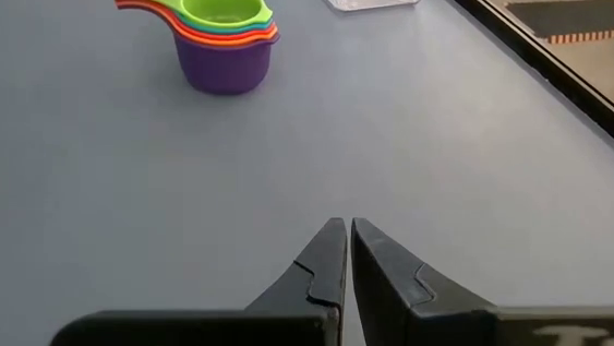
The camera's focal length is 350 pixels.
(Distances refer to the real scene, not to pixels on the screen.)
Measure the point at (603, 93) to the point at (94, 2), straight line. around 55.9 centimeters
Depth of the point at (604, 255) from the viewer? around 26.5 centimeters
The point at (94, 2) is how far from the camera? around 39.9 centimeters
the point at (340, 210) further than 60 centimeters from cam no
what's the real distance the point at (340, 210) to the point at (314, 211) around 2.0 centimeters
Would you say the point at (314, 211) sits under 48 centimeters away from the camera? yes
